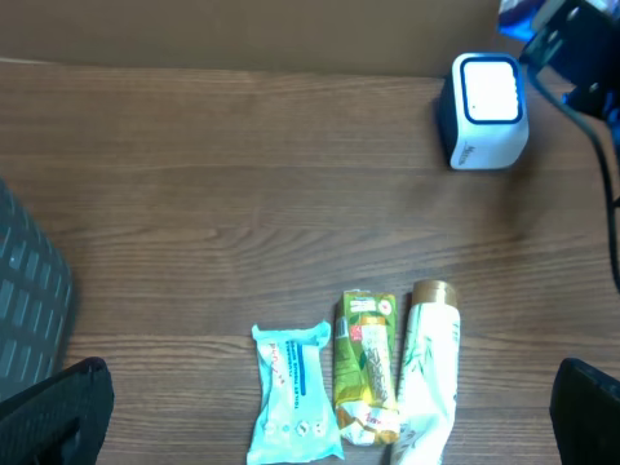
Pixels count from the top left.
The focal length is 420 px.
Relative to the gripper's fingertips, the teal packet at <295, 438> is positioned three centimetres left, twenty-five centimetres down and eighteen centimetres forward.
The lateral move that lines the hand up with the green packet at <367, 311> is four centimetres right.
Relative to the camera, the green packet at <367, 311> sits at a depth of forty centimetres.
